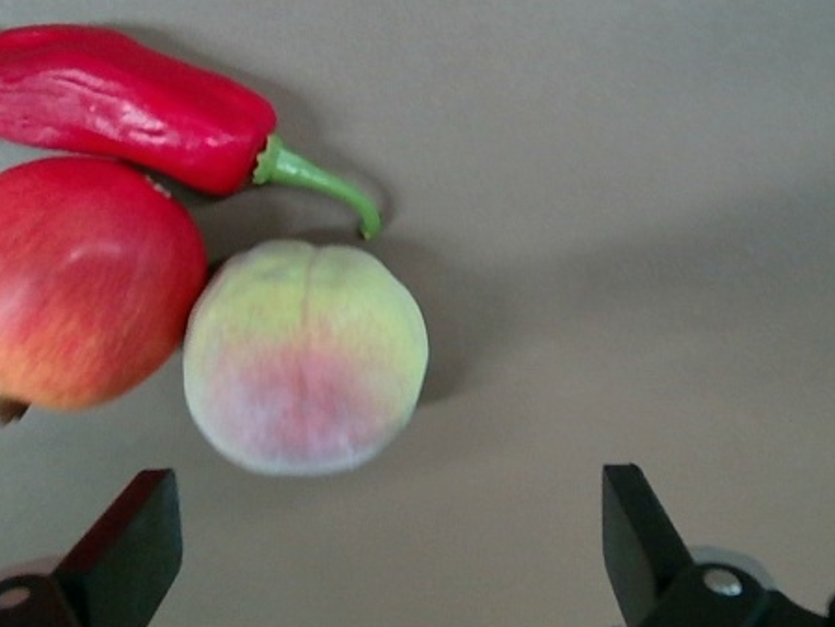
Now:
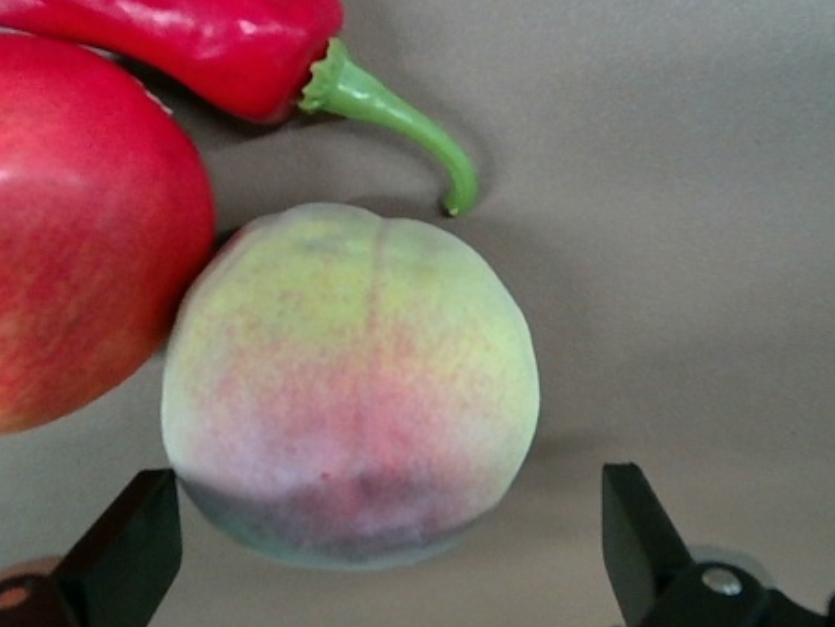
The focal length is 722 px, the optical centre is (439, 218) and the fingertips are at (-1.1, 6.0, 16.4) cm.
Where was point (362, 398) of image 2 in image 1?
[302, 366]
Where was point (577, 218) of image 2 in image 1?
[454, 230]
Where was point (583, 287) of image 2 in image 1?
[463, 275]
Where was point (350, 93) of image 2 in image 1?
[285, 170]
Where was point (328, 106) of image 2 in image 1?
[271, 180]
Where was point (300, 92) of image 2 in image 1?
[251, 173]
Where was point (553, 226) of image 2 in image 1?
[438, 236]
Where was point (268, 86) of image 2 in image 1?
[230, 173]
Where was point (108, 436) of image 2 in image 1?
[150, 405]
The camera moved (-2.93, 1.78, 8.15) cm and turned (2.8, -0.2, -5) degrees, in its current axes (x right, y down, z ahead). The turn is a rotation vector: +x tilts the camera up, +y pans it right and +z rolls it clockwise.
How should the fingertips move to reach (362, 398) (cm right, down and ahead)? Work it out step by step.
Same point in image 1: (302, 366)
Lens distortion: small
Without the rotation = (302, 366) rotated by (-2.8, 0.2, 5) degrees = (289, 390)
Disparity in x = 289 - 362 = -73 px
Pixels from centre = 289 - 439 = -150 px
Depth = (focal length * move right - pixels from centre * move ahead) / disparity = (722 * (-2.93) - (-150) * 8.15) / (-73) = (-2115.46 - (-1222.5)) / (-73) = -892.96 / (-73) = 12.2 cm
Right of the camera = (x - centre x) * depth / focal length = (362 - 439) * 12.2 / 722 = -1.3 cm
Down from the camera = (y - centre y) * depth / focal length = (398 - 218) * 12.2 / 722 = 3.0 cm
From the fingertips = (right, down, depth) - fingertips = (-1.3, 3.0, 12.2) - (-1.1, 6.0, 16.4) = (-0.2, -3.0, -4.2) cm
Between the fingers? no
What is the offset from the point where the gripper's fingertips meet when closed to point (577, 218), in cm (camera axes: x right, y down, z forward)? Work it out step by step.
Same point in image 1: (454, 230)
Lens distortion: small
Without the rotation = (454, 230) rotated by (-2.8, 0.2, 5) degrees = (454, 267)
Disparity in x = 454 - 577 = -123 px
Pixels from centre = 454 - 439 = 15 px
Depth = (focal length * move right - pixels from centre * move ahead) / disparity = (722 * (-2.93) - 15 * 8.15) / (-123) = (-2115.46 - 122.25) / (-123) = -2237.71 / (-123) = 18.2 cm
Right of the camera = (x - centre x) * depth / focal length = (577 - 439) * 18.2 / 722 = 3.5 cm
Down from the camera = (y - centre y) * depth / focal length = (218 - 218) * 18.2 / 722 = 0.0 cm
From the fingertips = (right, down, depth) - fingertips = (3.5, 0.0, 18.2) - (-1.1, 6.0, 16.4) = (4.6, -6.0, 1.8) cm
Between the fingers? no
